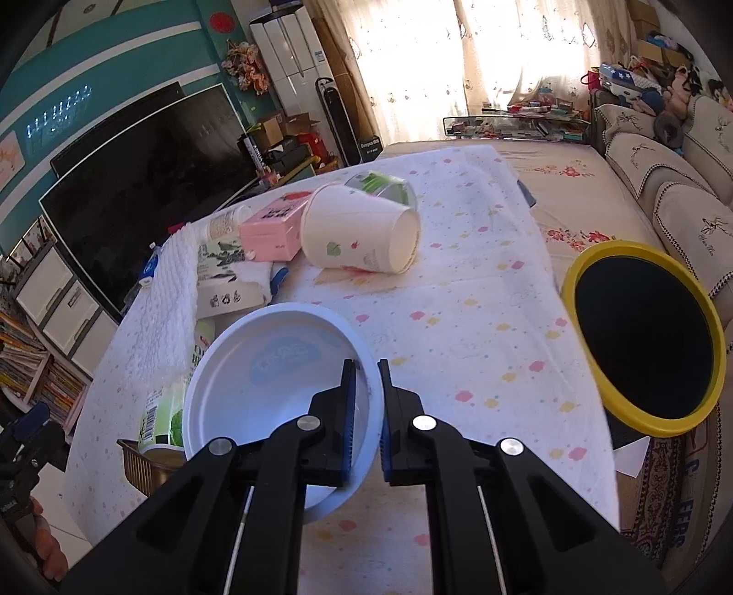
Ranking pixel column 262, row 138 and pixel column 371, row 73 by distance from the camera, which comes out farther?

Pixel column 371, row 73.

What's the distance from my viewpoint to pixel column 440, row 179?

About 0.3 m.

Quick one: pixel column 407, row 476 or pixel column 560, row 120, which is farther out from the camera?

Pixel column 560, row 120.

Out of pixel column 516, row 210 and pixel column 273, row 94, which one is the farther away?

Pixel column 273, row 94.

